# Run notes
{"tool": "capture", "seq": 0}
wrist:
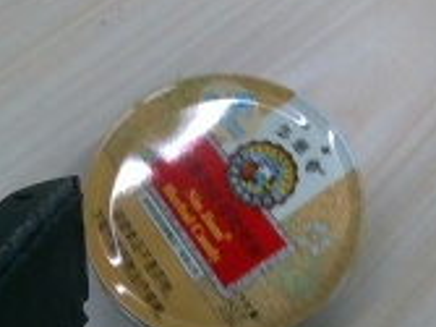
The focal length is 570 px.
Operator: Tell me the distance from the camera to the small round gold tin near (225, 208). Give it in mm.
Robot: 138 millimetres
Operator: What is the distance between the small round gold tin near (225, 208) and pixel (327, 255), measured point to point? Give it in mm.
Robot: 27 millimetres
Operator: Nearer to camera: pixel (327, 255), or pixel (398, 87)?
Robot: Pixel (327, 255)
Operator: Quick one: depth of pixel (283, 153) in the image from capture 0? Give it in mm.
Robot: 143 millimetres
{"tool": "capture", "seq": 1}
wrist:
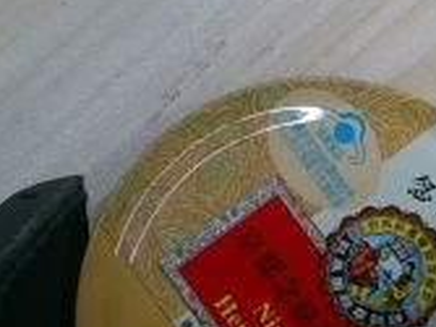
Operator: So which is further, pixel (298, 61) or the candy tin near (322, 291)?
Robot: Pixel (298, 61)
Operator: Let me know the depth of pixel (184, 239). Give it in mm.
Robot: 81 millimetres
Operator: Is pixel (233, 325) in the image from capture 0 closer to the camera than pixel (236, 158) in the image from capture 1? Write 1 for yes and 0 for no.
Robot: 0
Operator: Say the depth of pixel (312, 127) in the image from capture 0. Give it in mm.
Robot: 145 millimetres
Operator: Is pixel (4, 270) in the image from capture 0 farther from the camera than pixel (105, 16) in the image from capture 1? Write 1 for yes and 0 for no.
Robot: 0
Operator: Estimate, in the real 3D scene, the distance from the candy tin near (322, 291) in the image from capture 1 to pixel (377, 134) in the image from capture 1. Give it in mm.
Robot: 24 millimetres
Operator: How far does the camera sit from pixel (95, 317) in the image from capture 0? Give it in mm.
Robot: 153 millimetres
